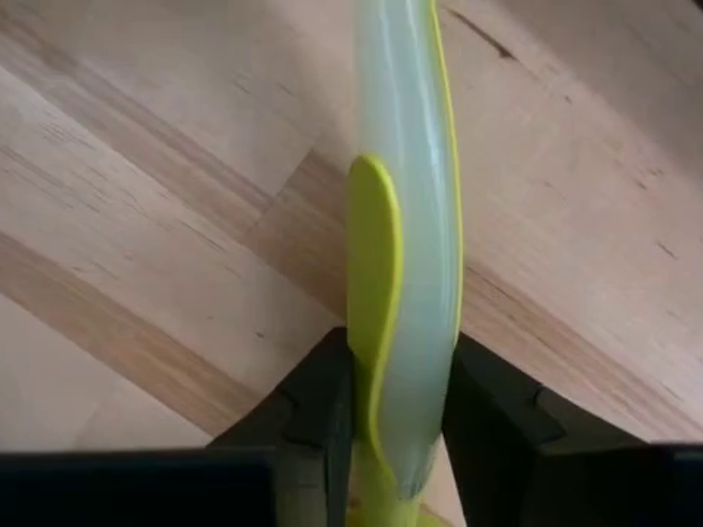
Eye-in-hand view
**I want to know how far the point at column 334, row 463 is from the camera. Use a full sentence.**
The point at column 334, row 463 sits 6.5 cm from the camera.

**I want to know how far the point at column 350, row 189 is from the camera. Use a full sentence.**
The point at column 350, row 189 sits 8.2 cm from the camera.

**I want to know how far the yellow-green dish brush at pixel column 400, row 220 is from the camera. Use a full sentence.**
The yellow-green dish brush at pixel column 400, row 220 sits 7.6 cm from the camera.

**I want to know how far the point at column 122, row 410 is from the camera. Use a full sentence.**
The point at column 122, row 410 sits 11.0 cm from the camera.

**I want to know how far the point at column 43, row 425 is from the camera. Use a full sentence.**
The point at column 43, row 425 sits 11.1 cm from the camera.

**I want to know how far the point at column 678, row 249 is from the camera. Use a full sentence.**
The point at column 678, row 249 sits 10.0 cm from the camera.

